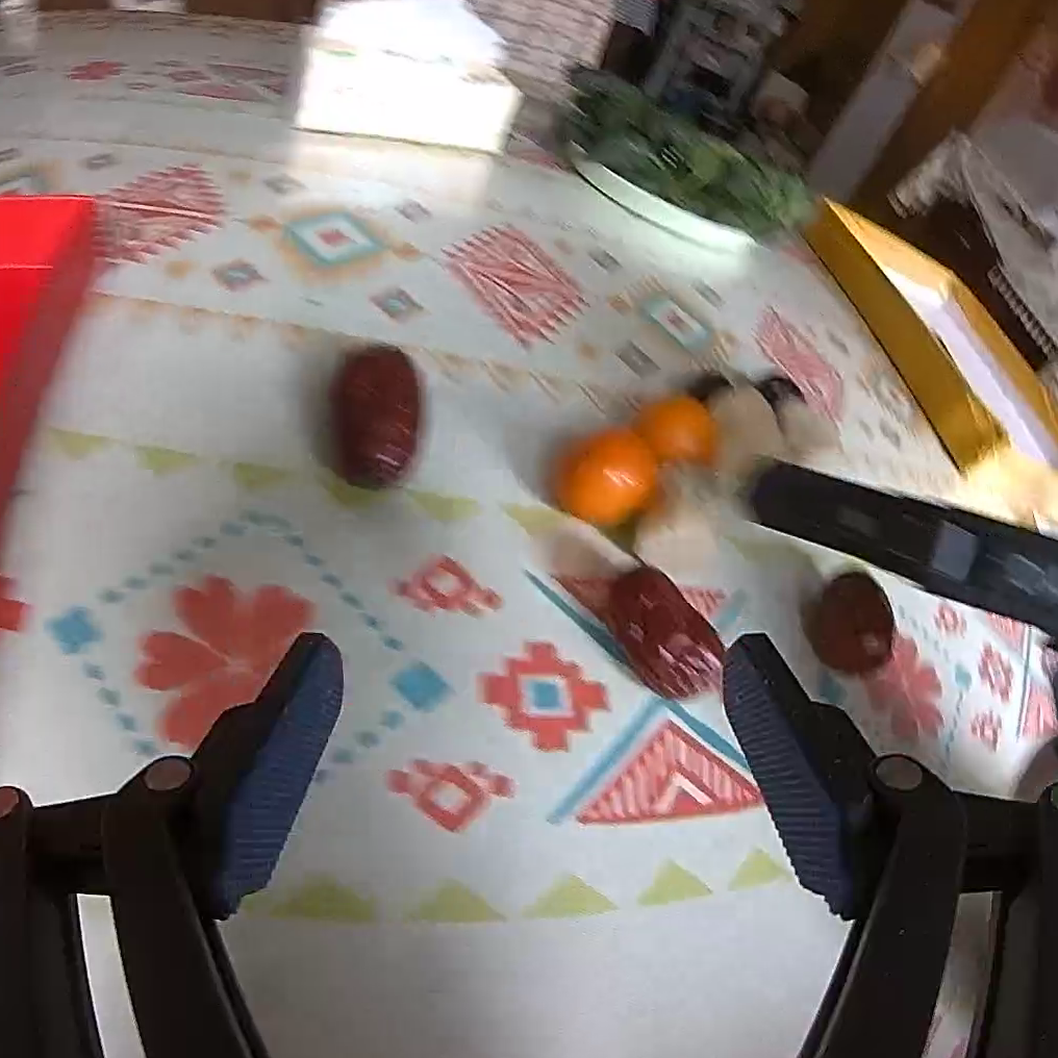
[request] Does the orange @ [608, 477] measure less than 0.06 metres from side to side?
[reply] Yep
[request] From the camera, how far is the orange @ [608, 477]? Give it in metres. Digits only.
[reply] 0.201
